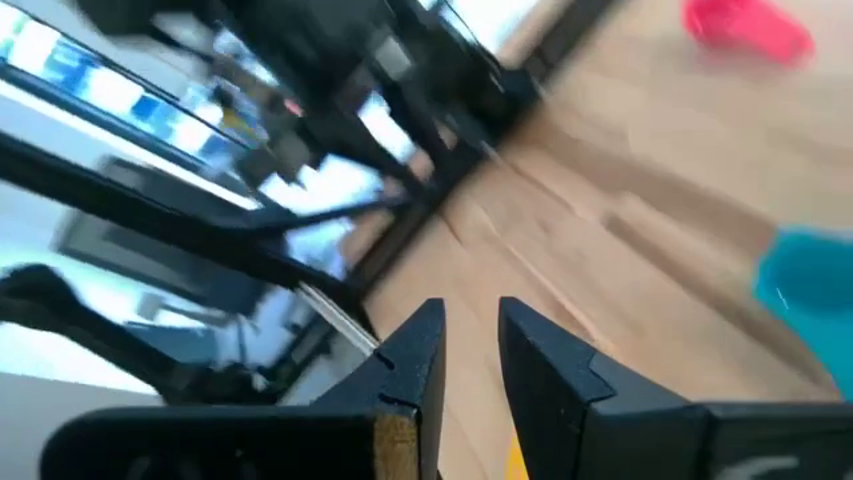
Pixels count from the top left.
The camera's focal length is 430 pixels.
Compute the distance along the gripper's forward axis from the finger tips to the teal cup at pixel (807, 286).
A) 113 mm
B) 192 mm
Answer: B
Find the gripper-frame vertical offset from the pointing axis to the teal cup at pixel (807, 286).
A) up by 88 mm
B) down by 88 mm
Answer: B
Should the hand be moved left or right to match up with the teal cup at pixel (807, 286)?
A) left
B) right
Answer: B
